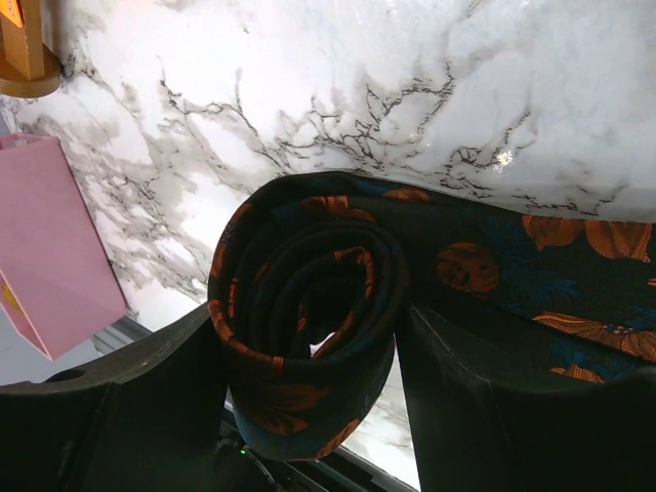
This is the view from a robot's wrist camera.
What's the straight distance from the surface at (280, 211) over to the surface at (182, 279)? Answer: 16.5 centimeters
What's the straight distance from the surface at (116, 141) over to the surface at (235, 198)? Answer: 10.6 centimeters
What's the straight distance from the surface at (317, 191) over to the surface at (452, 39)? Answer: 6.8 centimeters
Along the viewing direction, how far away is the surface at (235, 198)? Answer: 20.7 centimeters
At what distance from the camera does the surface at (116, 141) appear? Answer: 25.2 centimeters
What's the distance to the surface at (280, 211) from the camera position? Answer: 15.1 centimeters
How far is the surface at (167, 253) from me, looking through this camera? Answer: 28.2 centimeters
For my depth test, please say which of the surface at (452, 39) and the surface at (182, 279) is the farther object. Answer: the surface at (182, 279)
